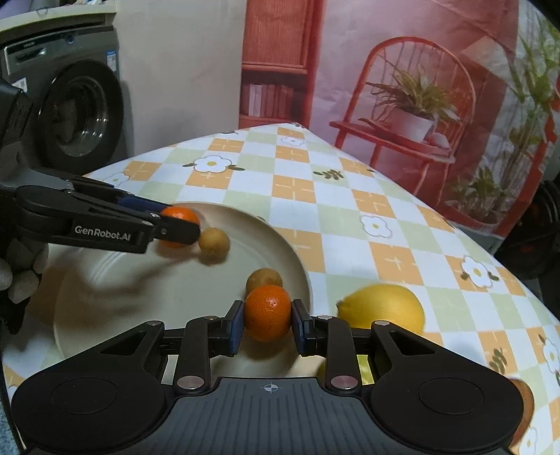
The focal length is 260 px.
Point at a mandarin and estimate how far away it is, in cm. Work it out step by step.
Position in the image: (267, 303)
Opposite edges: (267, 284), (267, 341)
Apparent size = 341 - 284 = 57 px
Real size ≈ 3.1 cm
Depth = focal length * real size / apparent size = 260 * 3.1 / 57 = 14.1 cm
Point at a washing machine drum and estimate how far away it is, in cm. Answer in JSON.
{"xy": [80, 112], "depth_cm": 80.7}
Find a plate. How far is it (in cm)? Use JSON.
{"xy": [109, 293], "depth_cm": 18.3}
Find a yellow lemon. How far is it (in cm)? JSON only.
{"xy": [393, 303], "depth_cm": 15.1}
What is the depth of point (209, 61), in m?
0.84
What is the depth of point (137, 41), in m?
0.76
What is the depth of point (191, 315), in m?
0.18
